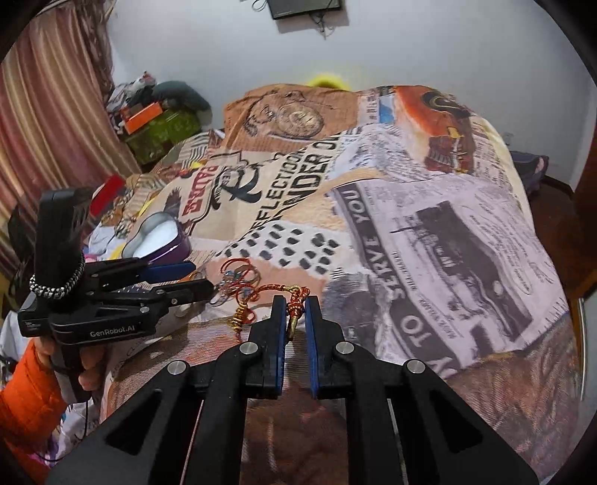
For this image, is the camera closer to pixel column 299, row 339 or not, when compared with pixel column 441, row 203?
yes

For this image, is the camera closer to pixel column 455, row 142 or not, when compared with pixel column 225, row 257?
no

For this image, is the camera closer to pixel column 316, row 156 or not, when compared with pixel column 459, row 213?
no

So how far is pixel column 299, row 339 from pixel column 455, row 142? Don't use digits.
twenty-one inches

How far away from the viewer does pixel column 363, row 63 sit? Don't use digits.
thirty-eight inches

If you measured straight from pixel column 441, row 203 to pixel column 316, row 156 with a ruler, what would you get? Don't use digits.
eight inches

